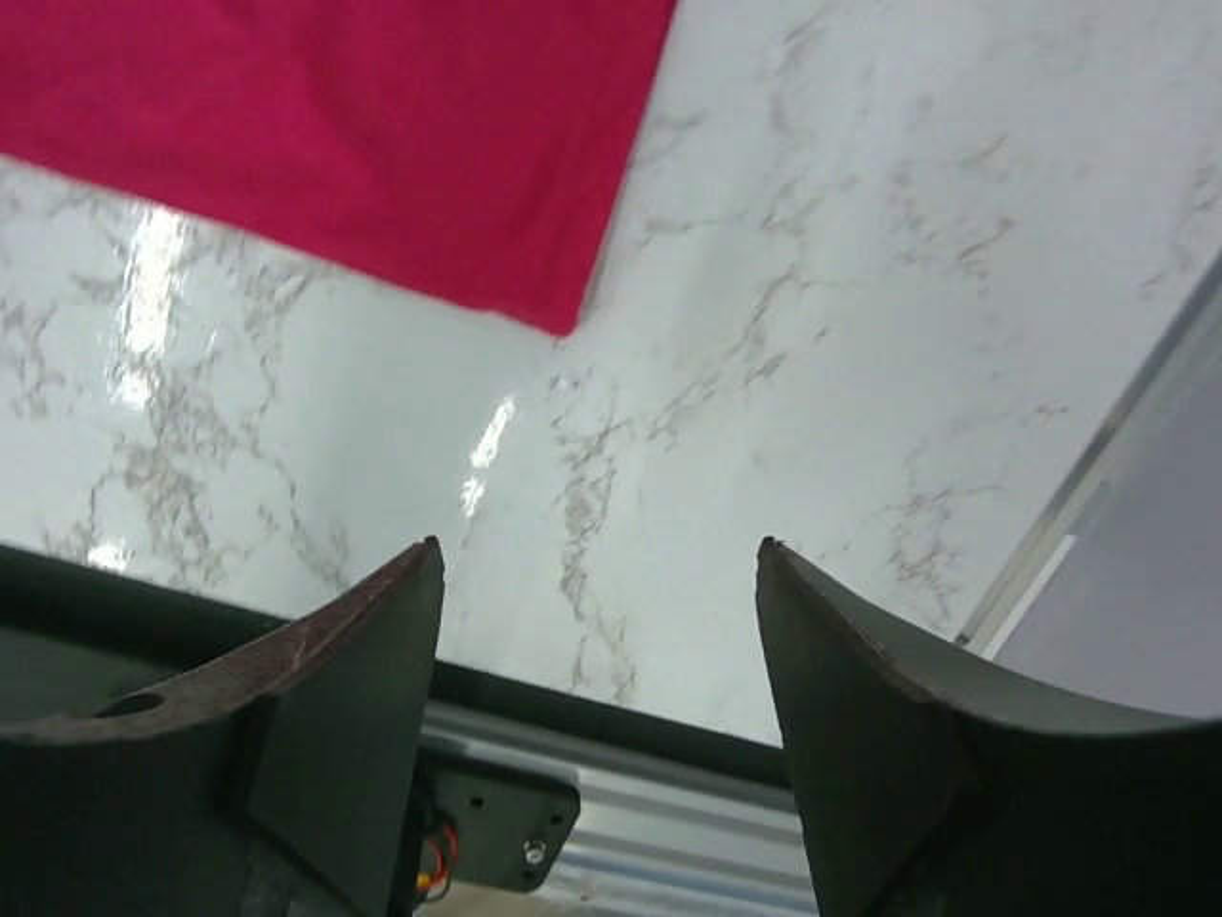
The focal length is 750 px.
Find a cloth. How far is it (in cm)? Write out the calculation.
Position in the image: (430, 144)
Edges: (48, 167), (625, 167)
Size in pixels = 625 − 48 = 577 px
True size ≈ 18.4 cm
Depth = focal length × true size / size in pixels = 750 × 18.4 / 577 = 23.9 cm
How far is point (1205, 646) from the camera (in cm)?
31.3
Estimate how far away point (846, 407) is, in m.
0.297
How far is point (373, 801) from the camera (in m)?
0.106
